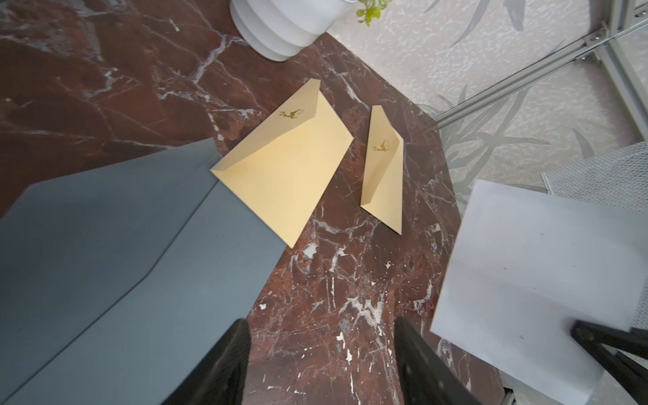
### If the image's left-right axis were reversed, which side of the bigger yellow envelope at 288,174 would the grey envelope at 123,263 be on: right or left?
Right.

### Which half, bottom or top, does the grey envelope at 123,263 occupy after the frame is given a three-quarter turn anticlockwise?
Top.

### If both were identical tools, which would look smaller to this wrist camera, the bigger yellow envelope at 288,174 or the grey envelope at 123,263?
The bigger yellow envelope.

